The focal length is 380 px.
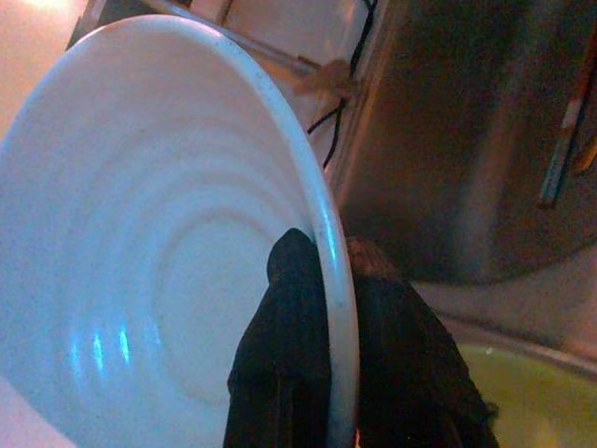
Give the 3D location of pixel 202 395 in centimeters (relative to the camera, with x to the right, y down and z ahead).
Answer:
(-3.5, 6.2, 13.6)

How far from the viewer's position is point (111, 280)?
16.2 cm

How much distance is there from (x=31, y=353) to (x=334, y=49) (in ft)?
1.674

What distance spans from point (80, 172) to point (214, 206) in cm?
6.2

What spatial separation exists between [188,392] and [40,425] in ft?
0.210

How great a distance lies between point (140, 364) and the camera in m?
0.154

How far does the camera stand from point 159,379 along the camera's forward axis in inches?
5.86

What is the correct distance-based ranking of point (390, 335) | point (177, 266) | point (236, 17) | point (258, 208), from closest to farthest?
point (390, 335), point (258, 208), point (177, 266), point (236, 17)

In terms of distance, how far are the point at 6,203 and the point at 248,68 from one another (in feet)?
0.432

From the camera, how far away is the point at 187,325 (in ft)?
0.471

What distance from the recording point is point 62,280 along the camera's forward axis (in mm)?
163

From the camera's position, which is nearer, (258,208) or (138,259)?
(258,208)

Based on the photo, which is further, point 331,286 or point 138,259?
point 138,259

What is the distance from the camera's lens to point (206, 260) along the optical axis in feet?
0.451

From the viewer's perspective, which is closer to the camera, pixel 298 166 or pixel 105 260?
pixel 298 166

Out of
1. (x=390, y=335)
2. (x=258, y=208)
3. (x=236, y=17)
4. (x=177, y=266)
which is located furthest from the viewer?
(x=236, y=17)

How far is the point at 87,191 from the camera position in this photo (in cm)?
15.4

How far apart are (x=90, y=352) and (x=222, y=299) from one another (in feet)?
0.243

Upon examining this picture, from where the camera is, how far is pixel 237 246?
0.128 metres

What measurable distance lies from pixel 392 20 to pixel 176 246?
0.424 m

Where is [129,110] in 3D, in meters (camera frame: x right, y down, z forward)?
(-0.061, -0.040, 0.134)

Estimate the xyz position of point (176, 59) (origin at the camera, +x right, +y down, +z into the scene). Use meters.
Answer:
(-0.033, -0.044, 0.101)

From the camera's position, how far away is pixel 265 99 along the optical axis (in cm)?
7.2
